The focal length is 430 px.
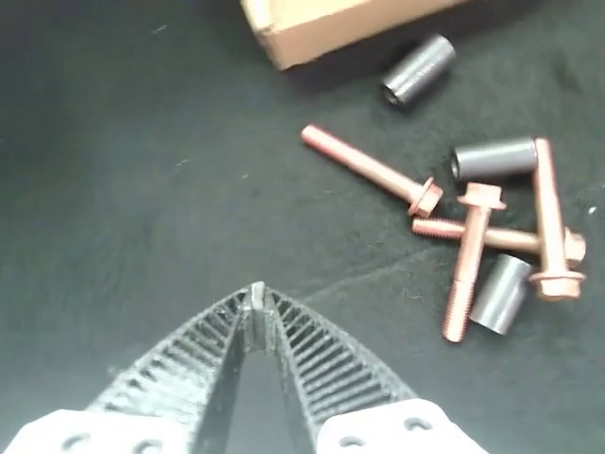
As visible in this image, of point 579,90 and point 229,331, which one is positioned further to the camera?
point 579,90

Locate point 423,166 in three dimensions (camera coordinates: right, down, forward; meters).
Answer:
(0.060, -0.029, 0.213)

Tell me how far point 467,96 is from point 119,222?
8.06 inches

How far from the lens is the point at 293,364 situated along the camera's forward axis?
0.315 feet

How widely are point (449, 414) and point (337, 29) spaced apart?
192mm

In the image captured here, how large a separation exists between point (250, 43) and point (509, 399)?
226 millimetres

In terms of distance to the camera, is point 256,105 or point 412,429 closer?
point 412,429

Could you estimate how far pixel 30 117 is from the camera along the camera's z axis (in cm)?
27.6

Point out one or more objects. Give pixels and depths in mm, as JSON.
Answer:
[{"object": "loose bolts", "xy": [464, 266], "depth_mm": 196}]

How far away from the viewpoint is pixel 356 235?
8.65 inches

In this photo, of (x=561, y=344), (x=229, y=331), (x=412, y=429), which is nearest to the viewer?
(x=412, y=429)

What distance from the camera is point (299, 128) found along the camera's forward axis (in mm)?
231

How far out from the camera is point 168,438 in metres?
0.073

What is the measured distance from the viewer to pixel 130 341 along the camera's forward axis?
0.250m

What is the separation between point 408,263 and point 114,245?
17.0cm

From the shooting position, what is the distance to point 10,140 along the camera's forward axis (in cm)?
27.9

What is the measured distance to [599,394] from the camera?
19.0 centimetres

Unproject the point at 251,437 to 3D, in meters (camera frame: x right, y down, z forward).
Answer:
(-0.028, 0.113, 0.228)
